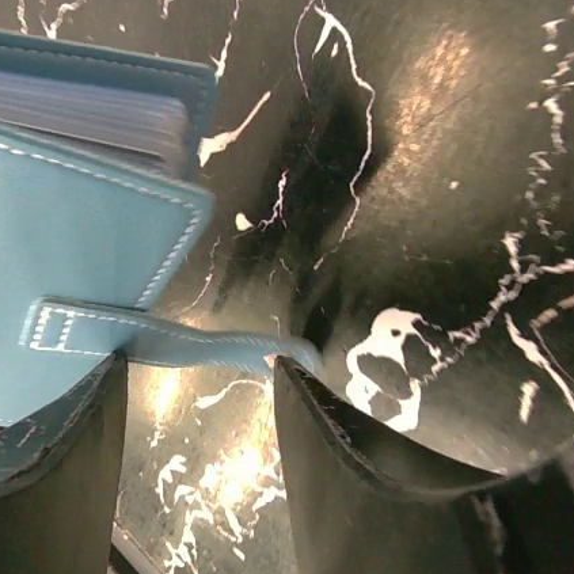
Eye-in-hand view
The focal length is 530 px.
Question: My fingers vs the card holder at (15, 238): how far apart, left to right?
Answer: Should be 1.6 inches to the left.

